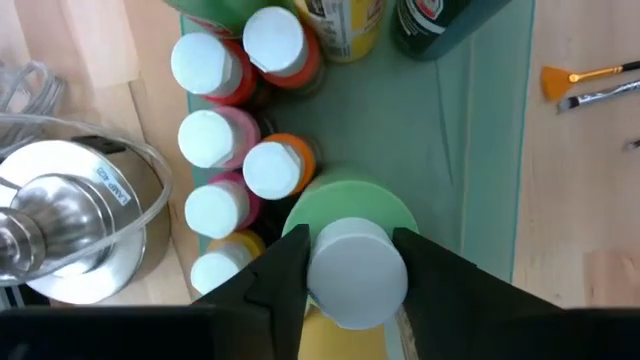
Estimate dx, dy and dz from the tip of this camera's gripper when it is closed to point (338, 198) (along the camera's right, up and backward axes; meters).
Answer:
(-0.005, 0.014, -0.003)

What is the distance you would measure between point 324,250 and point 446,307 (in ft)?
0.11

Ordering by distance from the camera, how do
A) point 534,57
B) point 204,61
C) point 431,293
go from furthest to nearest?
point 534,57 > point 204,61 > point 431,293

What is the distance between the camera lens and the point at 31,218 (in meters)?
0.20

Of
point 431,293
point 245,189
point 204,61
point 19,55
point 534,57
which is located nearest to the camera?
point 431,293

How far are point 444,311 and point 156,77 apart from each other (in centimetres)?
26.0

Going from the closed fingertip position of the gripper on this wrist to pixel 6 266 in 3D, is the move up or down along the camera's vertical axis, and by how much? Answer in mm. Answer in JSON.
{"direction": "down", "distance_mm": 29}

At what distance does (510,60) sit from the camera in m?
0.22

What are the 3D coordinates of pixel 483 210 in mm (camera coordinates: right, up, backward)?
(121, -21, -243)

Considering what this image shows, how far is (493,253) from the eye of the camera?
248 mm

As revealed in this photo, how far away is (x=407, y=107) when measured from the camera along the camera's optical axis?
0.773ft

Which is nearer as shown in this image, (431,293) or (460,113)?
(431,293)

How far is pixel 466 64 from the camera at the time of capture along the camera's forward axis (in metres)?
0.23

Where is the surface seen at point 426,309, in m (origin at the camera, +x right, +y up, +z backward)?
(0.026, -0.031, -0.080)

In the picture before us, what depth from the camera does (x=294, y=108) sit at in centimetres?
24.3

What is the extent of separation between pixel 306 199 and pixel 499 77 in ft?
0.62

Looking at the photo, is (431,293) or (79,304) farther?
(79,304)

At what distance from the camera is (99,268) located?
0.24 metres

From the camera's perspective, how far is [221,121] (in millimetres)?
148

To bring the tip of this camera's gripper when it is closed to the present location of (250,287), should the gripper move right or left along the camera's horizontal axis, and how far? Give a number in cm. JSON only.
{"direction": "left", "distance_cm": 2.5}

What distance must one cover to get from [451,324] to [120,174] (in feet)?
0.78

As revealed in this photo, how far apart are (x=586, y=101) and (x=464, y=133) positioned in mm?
82

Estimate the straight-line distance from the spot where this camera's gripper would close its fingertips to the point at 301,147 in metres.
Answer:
0.07

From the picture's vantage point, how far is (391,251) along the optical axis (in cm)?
8.7

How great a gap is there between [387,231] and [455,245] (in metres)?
0.16

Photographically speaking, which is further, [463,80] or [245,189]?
[463,80]

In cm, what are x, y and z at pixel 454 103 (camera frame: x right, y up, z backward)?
(9.5, 5.7, -23.2)
